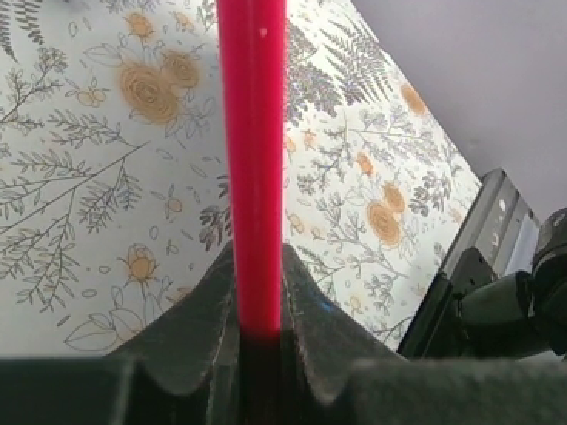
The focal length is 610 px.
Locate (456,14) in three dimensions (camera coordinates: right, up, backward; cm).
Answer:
(19.4, 22.1, -66.8)

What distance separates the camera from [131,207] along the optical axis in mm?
317

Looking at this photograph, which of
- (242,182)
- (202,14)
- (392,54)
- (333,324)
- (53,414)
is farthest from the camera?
(392,54)

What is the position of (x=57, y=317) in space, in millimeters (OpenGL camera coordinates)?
(-98, -46, -261)

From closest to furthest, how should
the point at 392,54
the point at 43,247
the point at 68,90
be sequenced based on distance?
the point at 43,247
the point at 68,90
the point at 392,54

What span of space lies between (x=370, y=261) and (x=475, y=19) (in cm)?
35.9

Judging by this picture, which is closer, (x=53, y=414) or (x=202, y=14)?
(x=53, y=414)

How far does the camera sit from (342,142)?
50.5 centimetres

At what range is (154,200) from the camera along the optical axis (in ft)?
1.084

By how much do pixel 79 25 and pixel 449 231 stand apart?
1.225ft

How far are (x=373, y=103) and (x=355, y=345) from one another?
515 millimetres

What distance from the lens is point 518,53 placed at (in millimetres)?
658

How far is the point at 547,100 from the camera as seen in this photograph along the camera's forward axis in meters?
0.667

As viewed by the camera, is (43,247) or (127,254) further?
(127,254)

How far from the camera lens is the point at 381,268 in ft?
1.498

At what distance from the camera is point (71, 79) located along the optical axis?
0.328m

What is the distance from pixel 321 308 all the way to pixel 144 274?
0.709 ft

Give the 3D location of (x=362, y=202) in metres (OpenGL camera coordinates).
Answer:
(0.063, 0.008, -0.483)

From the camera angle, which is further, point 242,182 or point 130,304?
point 130,304

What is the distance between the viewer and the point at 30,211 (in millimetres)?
275

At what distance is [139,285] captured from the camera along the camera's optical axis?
29.9cm

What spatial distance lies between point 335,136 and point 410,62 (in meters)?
0.263

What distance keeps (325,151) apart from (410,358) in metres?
0.167
